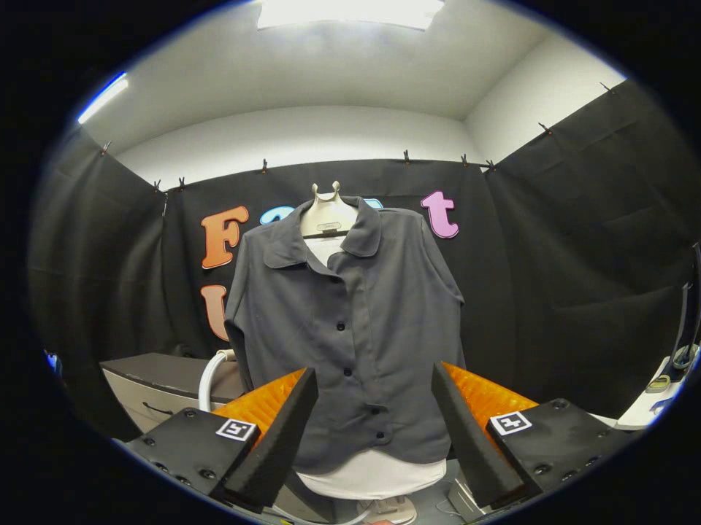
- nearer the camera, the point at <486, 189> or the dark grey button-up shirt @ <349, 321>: the dark grey button-up shirt @ <349, 321>
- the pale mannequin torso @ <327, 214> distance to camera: 51.8 cm
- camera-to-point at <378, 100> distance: 202.7 cm
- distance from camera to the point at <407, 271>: 45.6 cm
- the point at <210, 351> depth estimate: 97.5 cm
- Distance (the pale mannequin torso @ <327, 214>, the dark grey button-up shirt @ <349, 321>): 26.6 cm
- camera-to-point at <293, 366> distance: 38.5 cm
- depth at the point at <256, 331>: 40.2 cm
